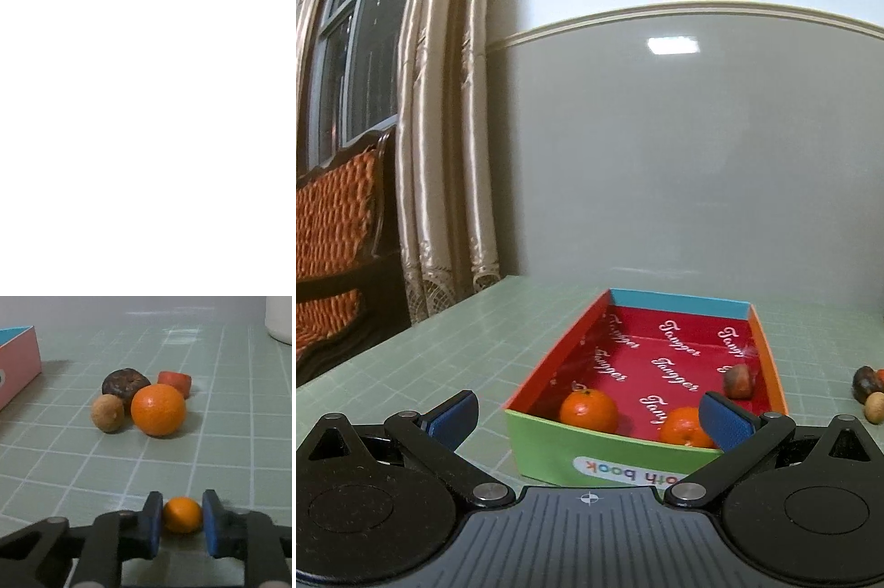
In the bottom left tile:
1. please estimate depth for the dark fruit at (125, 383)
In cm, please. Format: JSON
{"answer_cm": 25}
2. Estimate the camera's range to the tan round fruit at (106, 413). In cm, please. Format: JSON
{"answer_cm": 23}
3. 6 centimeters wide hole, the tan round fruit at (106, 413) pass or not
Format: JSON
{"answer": true}
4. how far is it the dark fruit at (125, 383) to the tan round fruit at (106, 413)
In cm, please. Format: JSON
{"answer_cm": 4}
